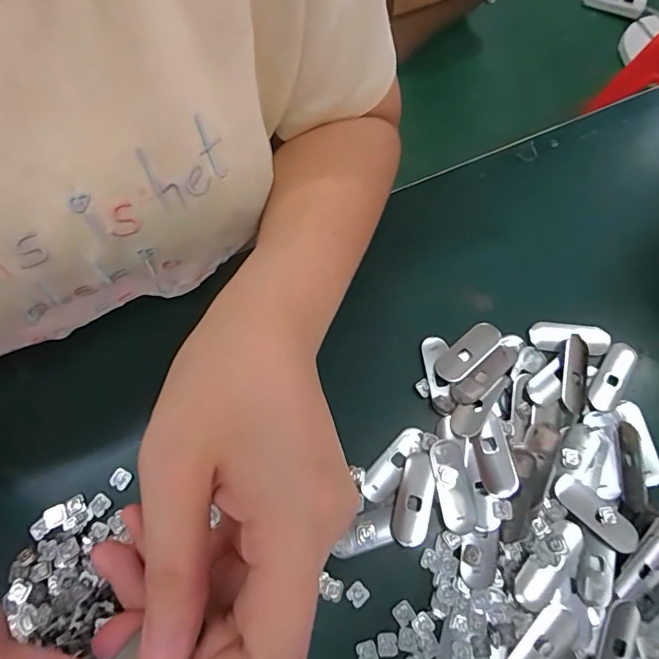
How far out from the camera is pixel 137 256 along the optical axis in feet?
0.766

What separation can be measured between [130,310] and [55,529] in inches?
5.16

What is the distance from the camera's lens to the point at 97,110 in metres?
0.181

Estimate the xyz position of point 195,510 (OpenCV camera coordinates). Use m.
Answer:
(-0.039, 0.052, 0.141)

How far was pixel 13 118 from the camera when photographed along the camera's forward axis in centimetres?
17.2

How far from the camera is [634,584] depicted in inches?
10.46

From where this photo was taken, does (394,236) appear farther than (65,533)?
Yes

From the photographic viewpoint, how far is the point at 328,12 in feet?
0.747

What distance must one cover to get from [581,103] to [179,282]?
5.061 feet

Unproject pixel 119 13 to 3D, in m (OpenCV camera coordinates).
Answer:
(-0.073, -0.110, 0.165)

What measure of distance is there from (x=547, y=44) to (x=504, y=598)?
5.640 ft

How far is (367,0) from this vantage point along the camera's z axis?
0.241m

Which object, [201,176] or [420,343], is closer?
[201,176]

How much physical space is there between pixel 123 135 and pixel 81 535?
0.209 metres

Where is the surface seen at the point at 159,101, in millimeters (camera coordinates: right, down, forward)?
(-67, -90, 189)

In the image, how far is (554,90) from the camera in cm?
148.2

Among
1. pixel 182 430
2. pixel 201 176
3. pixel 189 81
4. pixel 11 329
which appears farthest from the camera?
pixel 11 329

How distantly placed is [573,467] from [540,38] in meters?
1.671

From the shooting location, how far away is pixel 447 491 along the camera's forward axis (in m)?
0.278

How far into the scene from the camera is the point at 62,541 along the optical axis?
263 millimetres

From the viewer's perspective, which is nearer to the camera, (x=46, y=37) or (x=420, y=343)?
(x=46, y=37)

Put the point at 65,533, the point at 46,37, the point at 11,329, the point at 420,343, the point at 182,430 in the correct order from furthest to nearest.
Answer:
1. the point at 420,343
2. the point at 65,533
3. the point at 11,329
4. the point at 46,37
5. the point at 182,430

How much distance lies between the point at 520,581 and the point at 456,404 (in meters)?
0.098
